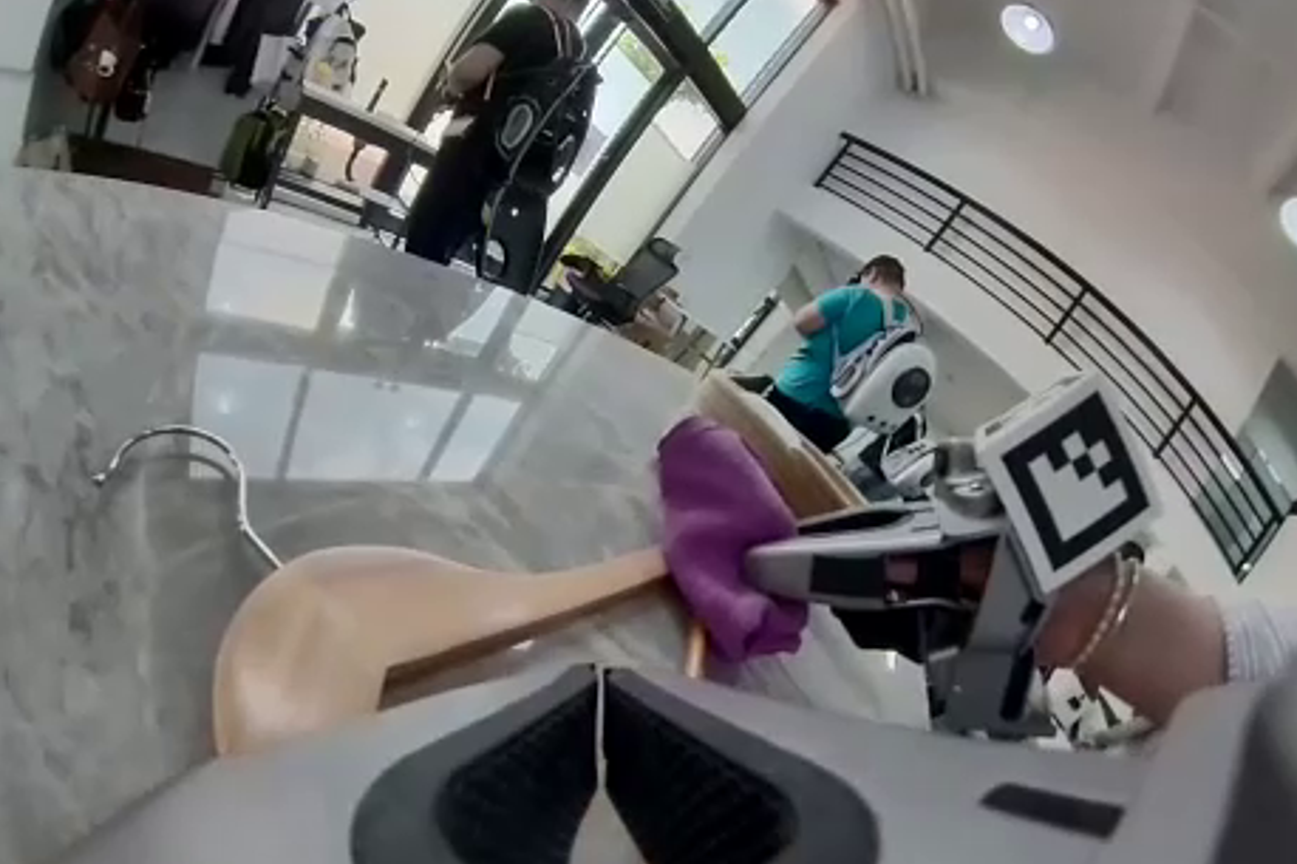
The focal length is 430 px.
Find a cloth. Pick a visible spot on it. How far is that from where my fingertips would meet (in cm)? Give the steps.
Where the fingertips would meet: at (624, 652), depth ≈ 11.0 cm
Cloth: at (715, 528), depth ≈ 23.5 cm
Ahead = object depth − fingertip depth = 23.5 − 11.0 = 12.5 cm
Right of the fingertips ≈ 6.0 cm
Down from the fingertips ≈ -1.2 cm
Total distance = √(ahead² + right² + down²) = √(12.5² + 6.0² + (-1.2)²) = 13.9 cm
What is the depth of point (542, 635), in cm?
16.6
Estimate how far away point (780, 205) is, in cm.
442.7
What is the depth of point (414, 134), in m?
1.723
